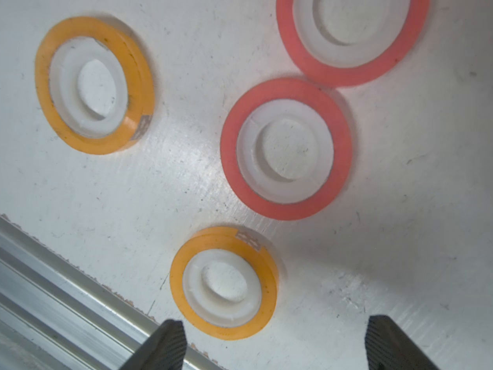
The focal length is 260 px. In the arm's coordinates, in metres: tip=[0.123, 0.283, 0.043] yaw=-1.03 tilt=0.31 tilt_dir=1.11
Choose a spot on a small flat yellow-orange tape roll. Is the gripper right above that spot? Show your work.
Small flat yellow-orange tape roll: pixel (223, 283)
Spot straight below the gripper: (276, 279)
Gap right in the image ≈ -0.027 m
Gap up in the image ≈ -0.007 m
Image right, in the arm's axes = (cos(yaw), sin(yaw)) = (cos(-1.03), sin(-1.03)) = (0.515, -0.857)
Image up, in the arm's axes = (-sin(yaw), cos(yaw)) = (0.857, 0.515)
Move = gap right · image right + gap up · image up = -0.027 · (0.515, -0.857) + (-0.007) · (0.857, 0.515) = (-0.020, 0.020) m
Goal = tip + move = (0.123, 0.283) + (-0.020, 0.020) = (0.103, 0.303) m
Length of the move = √((-0.020)² + 0.020²) = 0.028 m
Lined up (within 0.02 m)? 0.028 ≥ 0.02, so no
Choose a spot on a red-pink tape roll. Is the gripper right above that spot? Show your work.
Red-pink tape roll: pixel (286, 148)
Spot straight below the gripper: (276, 279)
Gap right in the image ≈ 0.003 m
Gap up in the image ≈ 0.056 m
Image right, in the arm's axes = (cos(yaw), sin(yaw)) = (cos(-1.03), sin(-1.03)) = (0.515, -0.857)
Image up, in the arm's axes = (-sin(yaw), cos(yaw)) = (0.857, 0.515)
Move = gap right · image right + gap up · image up = 0.003 · (0.515, -0.857) + 0.056 · (0.857, 0.515) = (0.050, 0.026) m
Goal = tip + move = (0.123, 0.283) + (0.050, 0.026) = (0.173, 0.309) m
Length of the move = √(0.050² + 0.026²) = 0.056 m
Lined up (within 0.02 m)? 0.056 ≥ 0.02, so no
